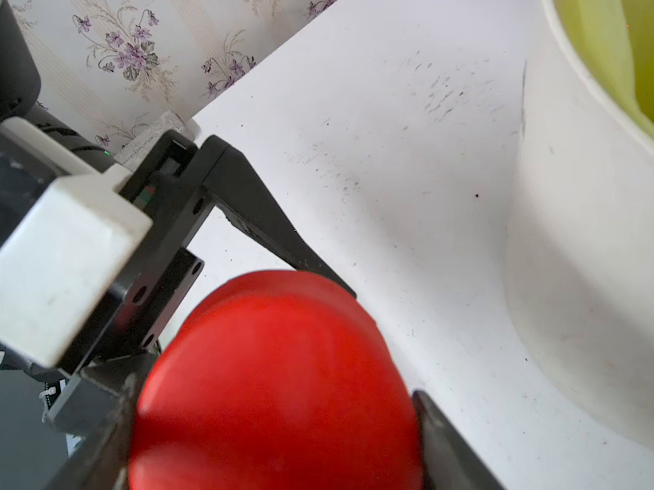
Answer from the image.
**Question:** Fingertips to the red cap at (275, 442): how far, in inches?
**Answer:** 0.7 inches

